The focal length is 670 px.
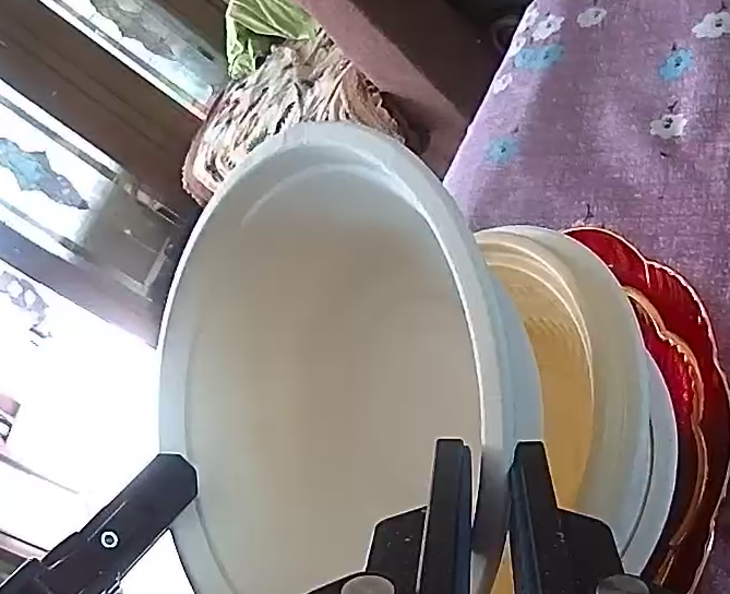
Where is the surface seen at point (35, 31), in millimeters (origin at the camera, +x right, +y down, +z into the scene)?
(-1564, -1186, 2660)

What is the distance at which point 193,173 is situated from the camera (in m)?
2.58

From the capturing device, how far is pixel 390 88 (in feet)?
5.02

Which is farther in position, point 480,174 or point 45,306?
point 45,306

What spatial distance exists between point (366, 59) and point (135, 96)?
6.234ft

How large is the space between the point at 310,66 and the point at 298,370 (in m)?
2.00

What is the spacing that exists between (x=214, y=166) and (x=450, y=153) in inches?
43.58

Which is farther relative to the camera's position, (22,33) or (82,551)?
(22,33)

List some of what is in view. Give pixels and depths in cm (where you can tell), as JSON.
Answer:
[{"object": "white plate", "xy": [665, 460], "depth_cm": 15.3}, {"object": "large white bowl", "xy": [324, 361], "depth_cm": 21.3}, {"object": "red scalloped plate", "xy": [706, 361], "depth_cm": 18.5}, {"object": "cream bowl", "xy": [575, 361]}]

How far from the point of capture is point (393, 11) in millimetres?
1334

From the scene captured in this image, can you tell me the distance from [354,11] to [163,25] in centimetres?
209.4

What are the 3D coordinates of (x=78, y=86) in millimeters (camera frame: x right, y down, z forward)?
(-1357, -943, 2804)

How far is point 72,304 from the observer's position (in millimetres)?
2907

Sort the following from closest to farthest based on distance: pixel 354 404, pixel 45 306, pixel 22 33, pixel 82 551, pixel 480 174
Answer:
pixel 82 551, pixel 354 404, pixel 480 174, pixel 22 33, pixel 45 306

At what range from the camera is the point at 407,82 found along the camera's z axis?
1.47 m

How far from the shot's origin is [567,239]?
0.18 meters

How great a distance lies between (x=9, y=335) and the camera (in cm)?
298.4

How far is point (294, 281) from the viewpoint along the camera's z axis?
20.8cm
